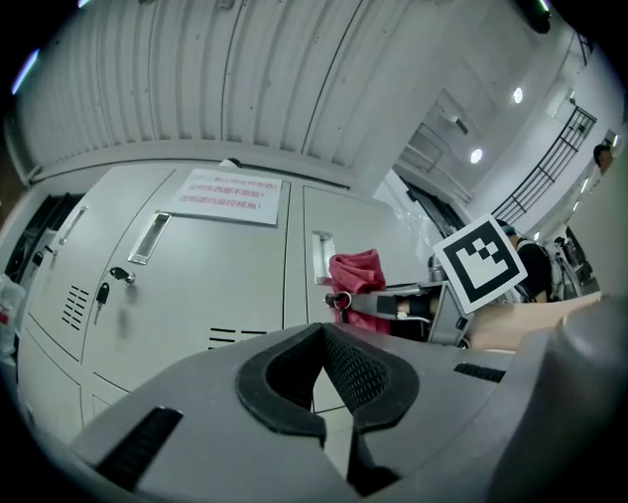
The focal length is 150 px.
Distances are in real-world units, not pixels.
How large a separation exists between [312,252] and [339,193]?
0.703ft

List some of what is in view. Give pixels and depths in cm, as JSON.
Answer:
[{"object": "cloth", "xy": [360, 284], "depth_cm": 15.7}]

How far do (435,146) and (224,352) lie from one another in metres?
4.827

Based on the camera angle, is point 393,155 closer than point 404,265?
No

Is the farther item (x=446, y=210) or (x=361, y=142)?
(x=446, y=210)

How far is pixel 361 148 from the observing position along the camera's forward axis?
1138 millimetres

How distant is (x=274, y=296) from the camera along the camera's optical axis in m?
0.189

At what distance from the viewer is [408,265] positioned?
30.6 centimetres

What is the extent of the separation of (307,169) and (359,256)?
3.990ft

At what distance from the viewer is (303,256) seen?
0.237 m

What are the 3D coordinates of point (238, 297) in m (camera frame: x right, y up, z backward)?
(-0.095, -0.057, -0.173)

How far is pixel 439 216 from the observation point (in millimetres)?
2951

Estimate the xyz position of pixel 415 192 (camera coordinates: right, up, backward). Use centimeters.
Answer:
(250.9, 145.6, -313.3)

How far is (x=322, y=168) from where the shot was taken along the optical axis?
119.0 cm

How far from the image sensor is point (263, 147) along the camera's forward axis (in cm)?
111.4

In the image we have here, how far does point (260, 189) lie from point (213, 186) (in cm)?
9.9

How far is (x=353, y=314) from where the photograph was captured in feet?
0.607

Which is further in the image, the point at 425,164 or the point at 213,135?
the point at 425,164
